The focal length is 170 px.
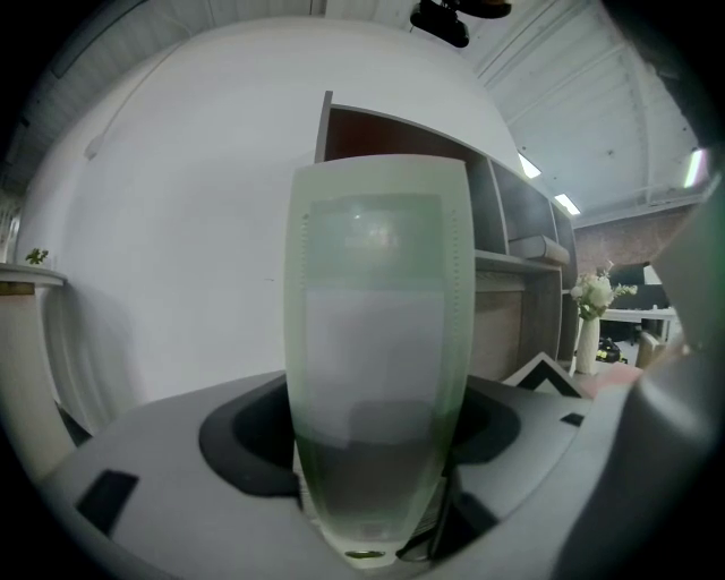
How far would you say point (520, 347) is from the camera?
16.81 inches

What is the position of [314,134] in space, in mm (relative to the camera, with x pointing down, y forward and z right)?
(-350, 298, -112)

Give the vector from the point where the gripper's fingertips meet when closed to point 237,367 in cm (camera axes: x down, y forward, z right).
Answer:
(9.4, 15.4, -24.8)

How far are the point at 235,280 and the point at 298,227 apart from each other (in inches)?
11.33

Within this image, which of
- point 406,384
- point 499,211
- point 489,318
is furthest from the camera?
point 489,318

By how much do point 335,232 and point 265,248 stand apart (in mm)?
279

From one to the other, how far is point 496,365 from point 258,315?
2.046 feet

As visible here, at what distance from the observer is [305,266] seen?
6.6 centimetres

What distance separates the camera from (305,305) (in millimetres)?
66

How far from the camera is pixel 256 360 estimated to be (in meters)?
0.27

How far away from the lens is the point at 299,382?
66 mm

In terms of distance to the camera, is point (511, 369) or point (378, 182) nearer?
point (378, 182)

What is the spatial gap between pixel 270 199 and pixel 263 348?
27.9 centimetres

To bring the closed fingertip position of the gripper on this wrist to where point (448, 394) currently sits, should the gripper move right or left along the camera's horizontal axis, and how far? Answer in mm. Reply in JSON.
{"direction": "right", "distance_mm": 25}

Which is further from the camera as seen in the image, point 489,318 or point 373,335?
point 489,318

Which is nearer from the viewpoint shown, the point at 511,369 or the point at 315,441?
the point at 315,441

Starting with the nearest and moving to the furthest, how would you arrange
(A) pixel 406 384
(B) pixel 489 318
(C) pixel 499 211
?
1. (A) pixel 406 384
2. (C) pixel 499 211
3. (B) pixel 489 318

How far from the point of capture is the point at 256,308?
0.28 metres

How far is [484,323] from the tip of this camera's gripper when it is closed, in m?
0.42

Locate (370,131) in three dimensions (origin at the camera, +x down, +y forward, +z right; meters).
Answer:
(-0.257, 0.220, 0.011)

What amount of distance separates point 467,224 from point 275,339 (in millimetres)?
324

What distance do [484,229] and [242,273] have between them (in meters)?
0.46

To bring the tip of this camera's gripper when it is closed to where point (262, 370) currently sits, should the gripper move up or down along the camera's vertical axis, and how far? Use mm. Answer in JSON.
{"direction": "down", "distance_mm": 99}

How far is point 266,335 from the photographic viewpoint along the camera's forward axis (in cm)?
28.0

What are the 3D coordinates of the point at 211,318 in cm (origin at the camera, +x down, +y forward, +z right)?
(5.4, 25.3, -28.3)

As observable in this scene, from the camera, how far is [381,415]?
2.40 inches

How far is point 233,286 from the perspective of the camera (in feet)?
0.87
